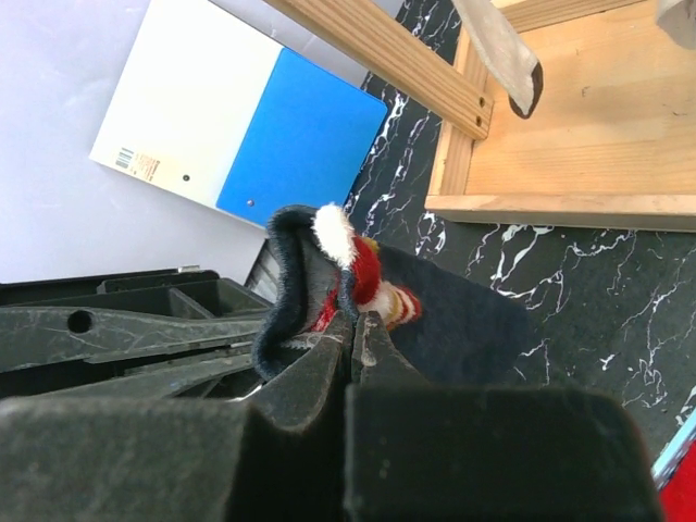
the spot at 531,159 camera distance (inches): 19.0
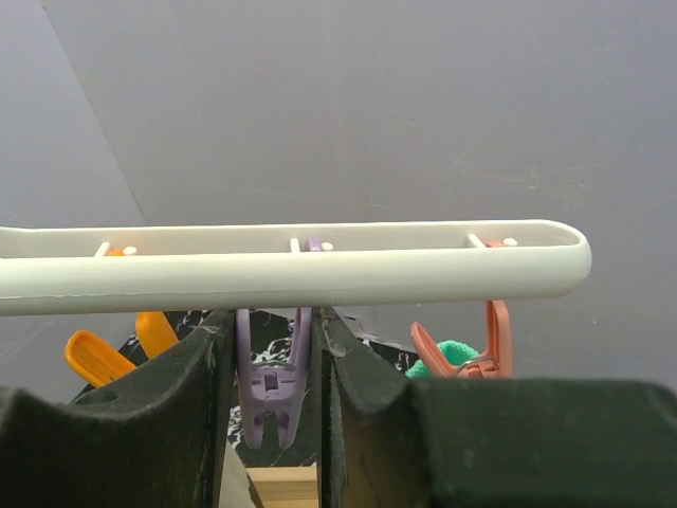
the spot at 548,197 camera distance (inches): 17.9
